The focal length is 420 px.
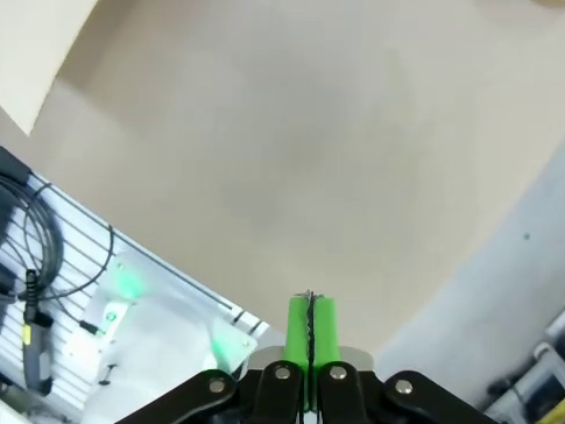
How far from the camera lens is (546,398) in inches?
54.59

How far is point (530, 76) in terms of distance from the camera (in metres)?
0.337

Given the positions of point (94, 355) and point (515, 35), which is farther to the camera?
point (94, 355)

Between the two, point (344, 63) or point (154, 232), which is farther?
point (154, 232)

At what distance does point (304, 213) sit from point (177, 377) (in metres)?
0.273

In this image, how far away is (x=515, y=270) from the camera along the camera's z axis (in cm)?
136.1

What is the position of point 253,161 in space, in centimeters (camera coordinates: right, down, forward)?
(-2.6, -4.4, 36.7)

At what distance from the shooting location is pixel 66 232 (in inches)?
21.79

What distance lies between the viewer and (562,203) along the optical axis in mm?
1272

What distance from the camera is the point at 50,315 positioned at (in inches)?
23.32

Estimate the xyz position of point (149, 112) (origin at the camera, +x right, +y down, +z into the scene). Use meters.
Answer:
(-0.117, -0.087, 0.352)

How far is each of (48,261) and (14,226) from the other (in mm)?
74

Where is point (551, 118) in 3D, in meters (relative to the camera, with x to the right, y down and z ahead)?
(0.265, -0.092, 0.351)

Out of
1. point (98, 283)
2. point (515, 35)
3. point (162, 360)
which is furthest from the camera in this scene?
point (98, 283)

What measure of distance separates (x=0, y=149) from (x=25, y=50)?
373mm

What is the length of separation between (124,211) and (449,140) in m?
0.310

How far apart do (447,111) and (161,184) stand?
26.8 cm

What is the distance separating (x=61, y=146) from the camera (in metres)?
0.361

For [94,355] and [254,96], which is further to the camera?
[94,355]

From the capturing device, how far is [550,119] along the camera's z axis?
0.351 meters

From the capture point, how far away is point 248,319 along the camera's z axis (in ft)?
1.936

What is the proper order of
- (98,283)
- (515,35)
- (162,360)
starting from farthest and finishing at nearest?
1. (98,283)
2. (162,360)
3. (515,35)

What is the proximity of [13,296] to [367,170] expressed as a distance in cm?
57.2
